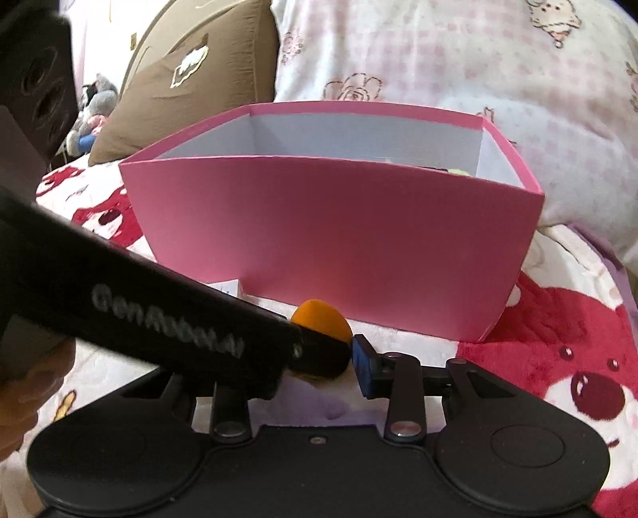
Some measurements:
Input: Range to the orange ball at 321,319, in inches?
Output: 4.9 inches
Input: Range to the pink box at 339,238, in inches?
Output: 6.0 inches
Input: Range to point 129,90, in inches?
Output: 25.4 inches
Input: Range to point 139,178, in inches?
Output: 7.0 inches
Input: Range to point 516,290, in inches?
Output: 7.5 inches
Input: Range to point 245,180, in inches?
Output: 5.9 inches
